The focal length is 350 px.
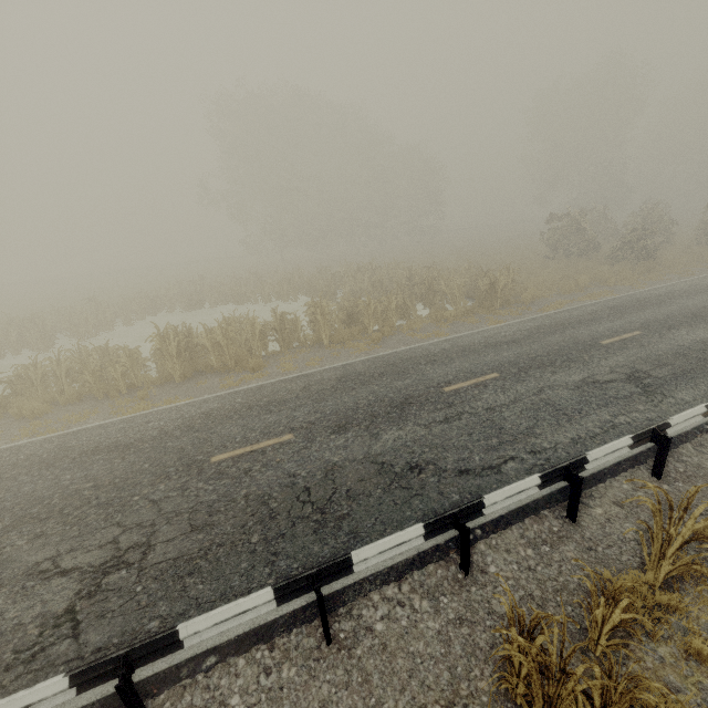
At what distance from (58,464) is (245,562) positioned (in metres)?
5.81

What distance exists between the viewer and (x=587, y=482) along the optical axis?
614 cm

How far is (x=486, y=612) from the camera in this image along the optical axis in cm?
446

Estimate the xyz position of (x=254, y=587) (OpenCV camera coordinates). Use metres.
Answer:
(-1.36, 3.22, 4.87)

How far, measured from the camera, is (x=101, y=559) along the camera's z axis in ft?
18.0

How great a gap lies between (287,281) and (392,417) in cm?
1841

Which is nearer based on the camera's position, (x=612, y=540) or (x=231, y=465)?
(x=612, y=540)

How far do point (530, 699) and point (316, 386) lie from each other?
789 cm

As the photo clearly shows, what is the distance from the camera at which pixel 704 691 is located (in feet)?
11.7

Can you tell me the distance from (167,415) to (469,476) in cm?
796

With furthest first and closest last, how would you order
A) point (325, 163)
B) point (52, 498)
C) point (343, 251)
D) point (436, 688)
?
point (343, 251)
point (325, 163)
point (52, 498)
point (436, 688)

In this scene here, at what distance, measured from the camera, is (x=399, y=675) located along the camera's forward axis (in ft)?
13.0

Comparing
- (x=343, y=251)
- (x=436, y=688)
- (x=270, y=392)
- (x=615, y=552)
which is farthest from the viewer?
(x=343, y=251)

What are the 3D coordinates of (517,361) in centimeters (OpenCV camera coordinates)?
(486, 21, 1054)

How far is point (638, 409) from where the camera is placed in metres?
7.79

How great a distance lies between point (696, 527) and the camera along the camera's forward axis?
4.05 meters

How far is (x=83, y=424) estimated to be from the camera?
10141mm

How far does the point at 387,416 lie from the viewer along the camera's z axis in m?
8.41

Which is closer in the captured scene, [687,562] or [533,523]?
[687,562]
